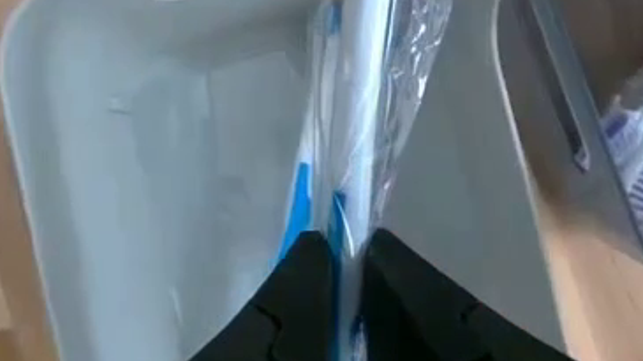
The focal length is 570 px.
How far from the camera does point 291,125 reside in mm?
220

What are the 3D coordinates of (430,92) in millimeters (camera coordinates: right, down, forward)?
(41, -34, 219)

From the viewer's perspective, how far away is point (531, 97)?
0.723ft

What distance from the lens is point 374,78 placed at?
10.0cm

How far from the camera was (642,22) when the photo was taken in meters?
0.219

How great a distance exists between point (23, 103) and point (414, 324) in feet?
0.413

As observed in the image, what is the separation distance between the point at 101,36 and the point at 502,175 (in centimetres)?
13.5

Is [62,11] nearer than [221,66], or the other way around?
[62,11]

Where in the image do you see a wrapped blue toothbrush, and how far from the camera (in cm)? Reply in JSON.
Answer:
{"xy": [372, 46], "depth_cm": 9.8}

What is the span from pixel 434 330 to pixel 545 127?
17.3 centimetres

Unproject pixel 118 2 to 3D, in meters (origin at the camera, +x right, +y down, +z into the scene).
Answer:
(-0.060, -0.052, 0.162)

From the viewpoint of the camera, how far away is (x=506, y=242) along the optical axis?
192mm

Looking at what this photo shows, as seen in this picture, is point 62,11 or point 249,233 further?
point 249,233

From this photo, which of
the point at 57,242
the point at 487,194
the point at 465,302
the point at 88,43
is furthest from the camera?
the point at 487,194

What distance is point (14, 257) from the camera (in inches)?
8.92

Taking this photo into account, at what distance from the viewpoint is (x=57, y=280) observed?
15.0 cm

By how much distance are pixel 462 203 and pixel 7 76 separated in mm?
159

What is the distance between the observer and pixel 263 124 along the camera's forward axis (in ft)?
0.725
